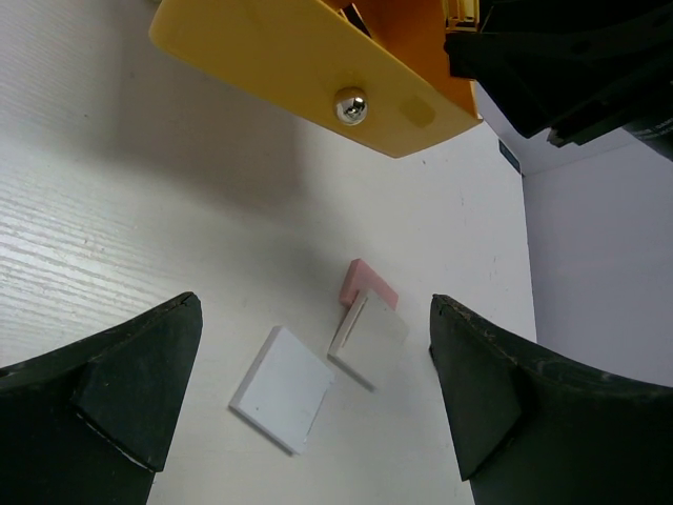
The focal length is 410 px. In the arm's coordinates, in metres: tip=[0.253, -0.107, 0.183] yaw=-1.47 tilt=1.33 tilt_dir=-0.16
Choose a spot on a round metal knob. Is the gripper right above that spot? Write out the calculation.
Round metal knob: pixel (351, 107)
Where the gripper would land: (122, 342)
Error right in the picture ≈ 0.059 m
Error up in the picture ≈ 0.136 m
Picture right, in the arm's axes = (cos(yaw), sin(yaw)) = (cos(-1.47), sin(-1.47)) = (0.101, -0.995)
Picture up, in the arm's axes = (-sin(yaw), cos(yaw)) = (0.995, 0.101)
Move = error right × picture right + error up × picture up = 0.059 × (0.101, -0.995) + 0.136 × (0.995, 0.101) = (0.141, -0.045) m
Goal = tip + move = (0.253, -0.107) + (0.141, -0.045) = (0.394, -0.152) m
Distance to move = √(0.141² + (-0.045)²) = 0.148 m
Lined up (within 0.02 m)? 0.148 ≥ 0.02, so no
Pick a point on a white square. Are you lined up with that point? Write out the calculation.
White square: pixel (281, 391)
Where the gripper would land: (122, 342)
Error right in the picture ≈ 0.123 m
Error up in the picture ≈ -0.028 m
Picture right, in the arm's axes = (cos(yaw), sin(yaw)) = (cos(-1.47), sin(-1.47)) = (0.101, -0.995)
Picture up, in the arm's axes = (-sin(yaw), cos(yaw)) = (0.995, 0.101)
Move = error right × picture right + error up × picture up = 0.123 × (0.101, -0.995) + (-0.028) × (0.995, 0.101) = (-0.015, -0.125) m
Goal = tip + move = (0.253, -0.107) + (-0.015, -0.125) = (0.238, -0.232) m
Distance to move = √((-0.015)² + (-0.125)²) = 0.126 m
Lined up (within 0.02 m)? 0.126 ≥ 0.02, so no
